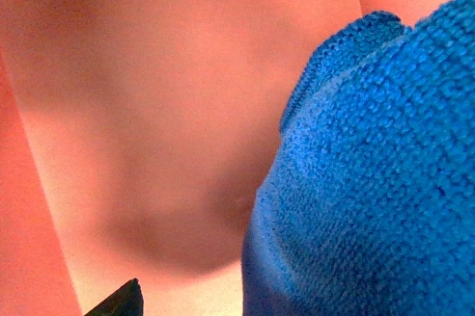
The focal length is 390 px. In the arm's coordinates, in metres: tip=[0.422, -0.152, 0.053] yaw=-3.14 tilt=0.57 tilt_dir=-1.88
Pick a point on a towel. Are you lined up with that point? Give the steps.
Towel: pixel (418, 206)
Going straight down, the gripper lands at: (293, 288)
Offset right in the picture ≈ 0.009 m
Offset up in the picture ≈ 0.021 m
Picture right, in the arm's axes = (cos(yaw), sin(yaw)) = (cos(-3.14), sin(-3.14)) = (-1.000, -0.002)
Picture up, in the arm's axes = (-sin(yaw), cos(yaw)) = (0.002, -1.000)
Move = offset right × picture right + offset up × picture up = 0.009 × (-1.000, -0.002) + 0.021 × (0.002, -1.000) = (-0.009, -0.021) m
New position = tip + move = (0.422, -0.152) + (-0.009, -0.021) = (0.413, -0.173) m
Length of the move = √((-0.009)² + (-0.021)²) = 0.023 m
Lined up (within 0.02 m)? 0.023 ≥ 0.02, so no
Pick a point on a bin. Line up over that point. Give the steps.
Bin: pixel (147, 110)
Going straight down, the gripper lands at: (293, 288)
Offset right in the picture ≈ -0.052 m
Offset up in the picture ≈ 0.077 m
Picture right, in the arm's axes = (cos(yaw), sin(yaw)) = (cos(-3.14), sin(-3.14)) = (-1.000, -0.002)
Picture up, in the arm's axes = (-sin(yaw), cos(yaw)) = (0.002, -1.000)
Move = offset right × picture right + offset up × picture up = -0.052 × (-1.000, -0.002) + 0.077 × (0.002, -1.000) = (0.052, -0.077) m
New position = tip + move = (0.422, -0.152) + (0.052, -0.077) = (0.474, -0.229) m
Length of the move = √(0.052² + (-0.077)²) = 0.093 m
Lined up to begin with (within 0.02 m)? 0.093 ≥ 0.02, so no
